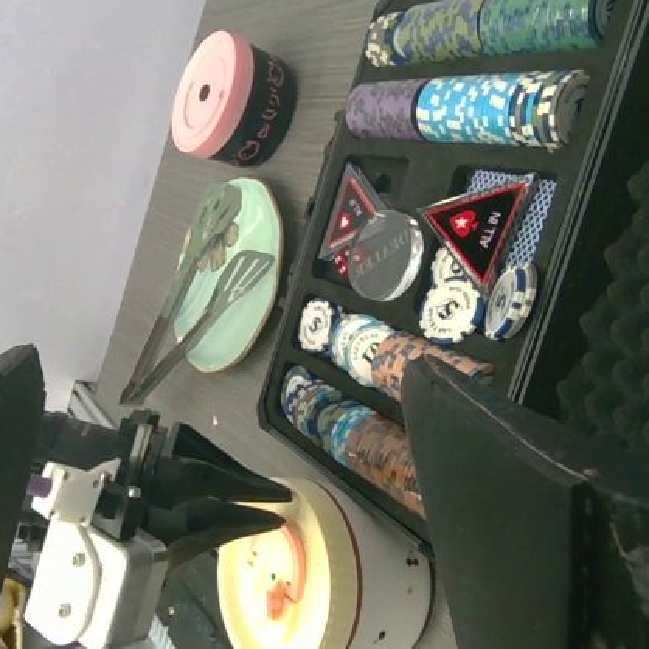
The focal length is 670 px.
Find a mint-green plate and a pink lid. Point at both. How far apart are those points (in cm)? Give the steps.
Mint-green plate: at (230, 337), depth ~ 63.1 cm
Pink lid: at (211, 93), depth ~ 65.0 cm
Gap across the image ~ 23.5 cm
Depth gap = 65.0 - 63.1 = 1.9 cm
Straight-line distance = sqrt(gap across the image**2 + depth gap**2) = sqrt(23.5**2 + 1.9**2) = 23.6 cm
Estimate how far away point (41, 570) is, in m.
0.262
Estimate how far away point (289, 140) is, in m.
0.646
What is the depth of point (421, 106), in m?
0.400
